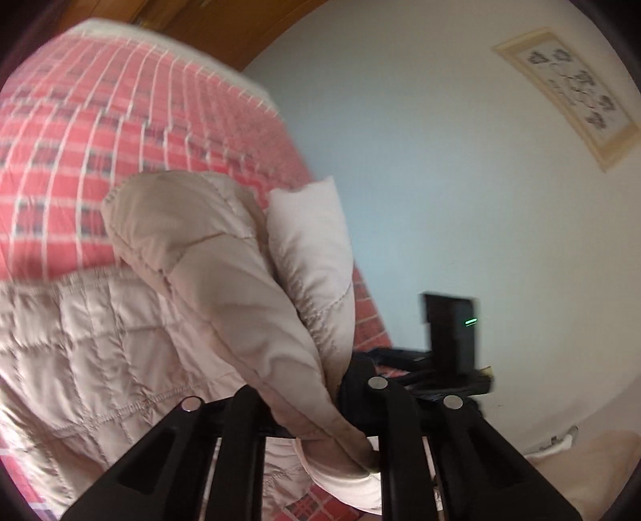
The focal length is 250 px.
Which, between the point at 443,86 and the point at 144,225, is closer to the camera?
the point at 144,225

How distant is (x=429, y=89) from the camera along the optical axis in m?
0.86

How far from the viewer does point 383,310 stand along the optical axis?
107.4 centimetres

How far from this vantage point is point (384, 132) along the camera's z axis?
102.8cm

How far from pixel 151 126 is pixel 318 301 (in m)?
0.42

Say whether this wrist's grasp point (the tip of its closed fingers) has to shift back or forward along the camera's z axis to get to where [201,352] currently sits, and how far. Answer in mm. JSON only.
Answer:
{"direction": "forward", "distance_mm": 87}

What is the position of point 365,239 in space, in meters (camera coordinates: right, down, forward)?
(0.208, -0.150, 1.103)

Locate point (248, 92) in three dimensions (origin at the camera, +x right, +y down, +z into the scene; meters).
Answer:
(-0.257, -0.647, 0.678)

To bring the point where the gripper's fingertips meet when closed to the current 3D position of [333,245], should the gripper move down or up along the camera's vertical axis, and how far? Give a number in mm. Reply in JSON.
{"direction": "up", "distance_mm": 47}

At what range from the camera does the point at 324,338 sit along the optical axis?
9.6 centimetres

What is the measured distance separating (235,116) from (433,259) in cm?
88.3

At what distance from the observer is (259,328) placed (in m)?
0.07

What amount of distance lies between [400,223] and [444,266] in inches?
10.56

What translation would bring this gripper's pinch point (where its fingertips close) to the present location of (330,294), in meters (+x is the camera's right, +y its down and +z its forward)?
(0.004, -0.026, -0.029)

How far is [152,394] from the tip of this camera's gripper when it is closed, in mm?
164

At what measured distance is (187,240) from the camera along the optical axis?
0.08 m

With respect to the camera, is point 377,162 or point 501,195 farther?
point 377,162

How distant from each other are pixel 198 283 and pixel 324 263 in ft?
0.17

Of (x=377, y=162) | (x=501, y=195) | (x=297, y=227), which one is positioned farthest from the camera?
(x=377, y=162)

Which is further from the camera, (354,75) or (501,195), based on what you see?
(354,75)

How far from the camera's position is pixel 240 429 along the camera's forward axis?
5.7 centimetres

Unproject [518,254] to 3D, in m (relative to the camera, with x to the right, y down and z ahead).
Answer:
(0.762, -0.071, 0.718)

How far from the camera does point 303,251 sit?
0.10 meters

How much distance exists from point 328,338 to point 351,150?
4.038ft

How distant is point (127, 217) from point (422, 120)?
1.21 metres

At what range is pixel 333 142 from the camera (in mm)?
1188

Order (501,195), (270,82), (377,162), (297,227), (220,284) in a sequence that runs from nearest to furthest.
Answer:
1. (220,284)
2. (297,227)
3. (501,195)
4. (377,162)
5. (270,82)
